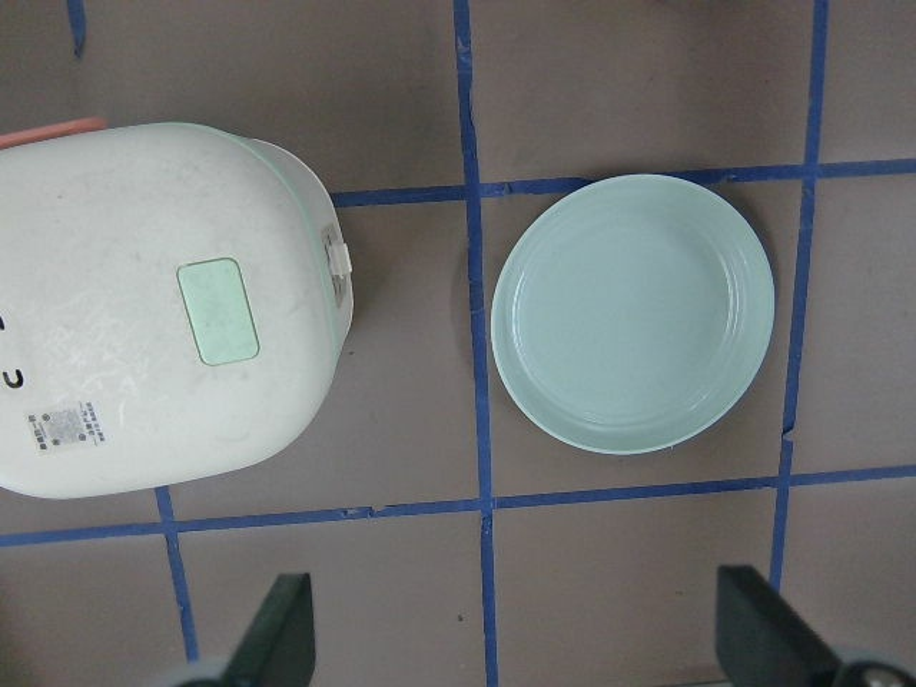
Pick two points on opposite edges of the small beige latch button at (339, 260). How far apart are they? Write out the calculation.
Actual size: about 1.9 cm
Endpoints: (337, 242), (342, 276)
Apparent size = sqrt((342 - 337)^2 + (276 - 242)^2) = 34 px
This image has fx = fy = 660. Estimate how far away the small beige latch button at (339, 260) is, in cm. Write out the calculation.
Distance = focal length * actual size / apparent size = 660 * 1.9 / 34 = 36.9 cm
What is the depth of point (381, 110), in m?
0.440
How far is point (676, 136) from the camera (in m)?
0.454
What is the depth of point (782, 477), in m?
0.527
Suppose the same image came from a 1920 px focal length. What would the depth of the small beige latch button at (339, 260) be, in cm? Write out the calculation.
Distance = focal length * actual size / apparent size = 1920 * 1.9 / 34 = 107.3 cm
